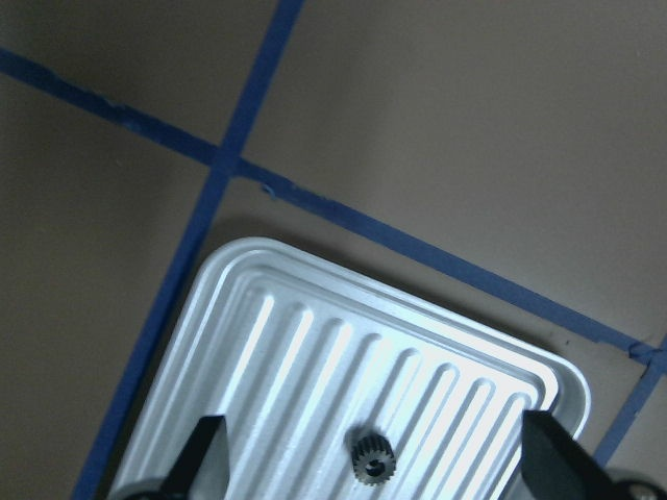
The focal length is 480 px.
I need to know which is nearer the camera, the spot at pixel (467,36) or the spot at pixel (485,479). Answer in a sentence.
Looking at the spot at pixel (467,36) and the spot at pixel (485,479), what sits nearer the lens is the spot at pixel (467,36).
